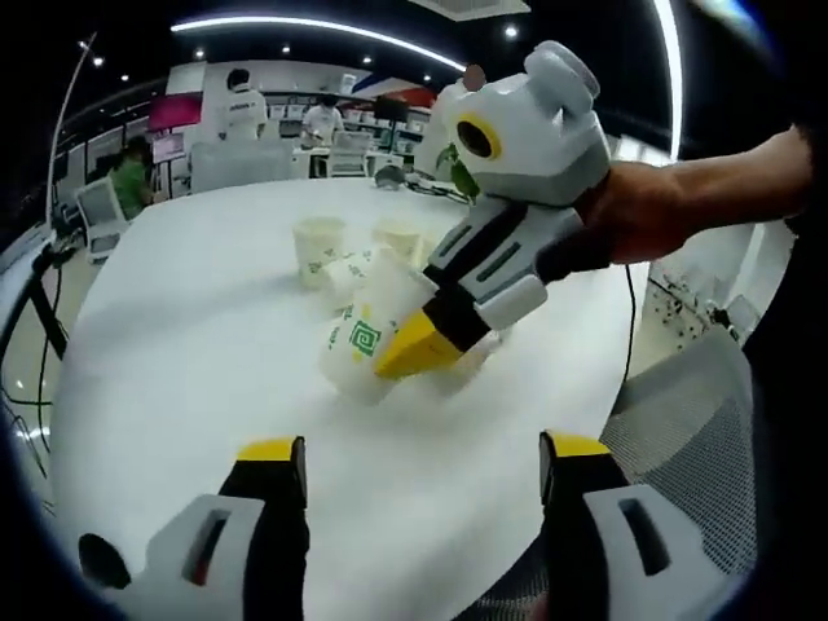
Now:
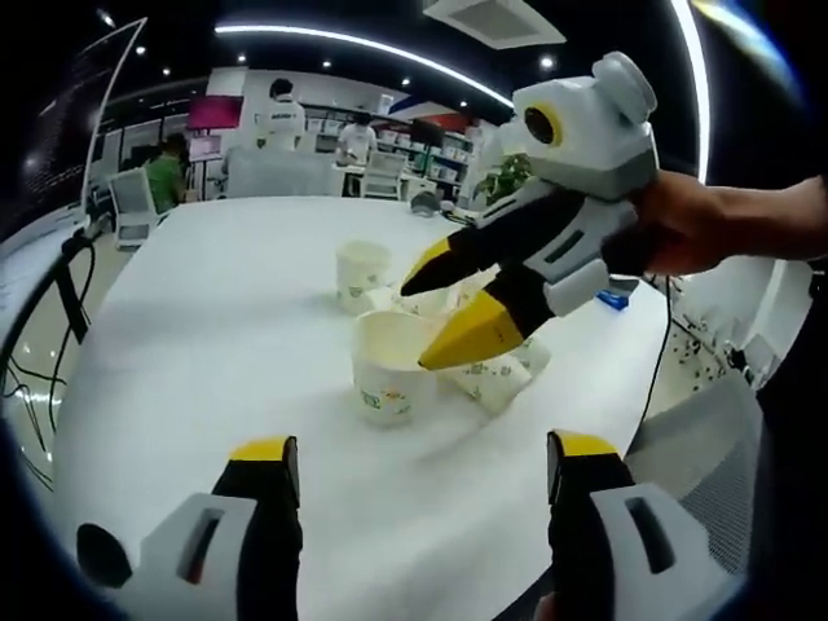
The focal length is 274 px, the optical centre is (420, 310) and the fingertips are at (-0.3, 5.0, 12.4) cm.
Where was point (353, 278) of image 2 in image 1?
[311, 254]
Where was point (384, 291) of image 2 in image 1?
[342, 264]
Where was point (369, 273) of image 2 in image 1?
[326, 247]
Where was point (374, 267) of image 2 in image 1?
[330, 240]
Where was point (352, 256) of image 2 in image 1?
[308, 232]
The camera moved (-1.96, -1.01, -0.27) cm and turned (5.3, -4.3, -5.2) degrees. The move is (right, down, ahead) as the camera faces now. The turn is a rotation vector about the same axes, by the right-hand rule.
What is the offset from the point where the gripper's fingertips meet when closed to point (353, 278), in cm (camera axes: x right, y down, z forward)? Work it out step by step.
Match in image 1: (311, 254)
Lens distortion: too large to triangulate
Estimated depth ≈ 33.0 cm
Right of the camera = (x − centre x) × depth / focal length = (353 − 420) × 33.0 / 274 = -8.1 cm
Down from the camera = (y − centre y) × depth / focal length = (278 − 310) × 33.0 / 274 = -3.9 cm
From the fingertips = (right, down, depth) − fingertips = (-8.1, -3.9, 33.0) − (-0.3, 5.0, 12.4) = (-7.8, -8.9, 20.6) cm
If I closed now, would that point be between the fingertips? no
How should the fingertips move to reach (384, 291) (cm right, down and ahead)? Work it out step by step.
Match in image 1: (342, 264)
Lens distortion: too large to triangulate
Estimated depth ≈ 31.8 cm
Right of the camera = (x − centre x) × depth / focal length = (384 − 420) × 31.8 / 274 = -4.2 cm
Down from the camera = (y − centre y) × depth / focal length = (291 − 310) × 31.8 / 274 = -2.2 cm
From the fingertips = (right, down, depth) − fingertips = (-4.2, -2.2, 31.8) − (-0.3, 5.0, 12.4) = (-3.9, -7.2, 19.4) cm
If I closed now, would that point be between the fingertips? no
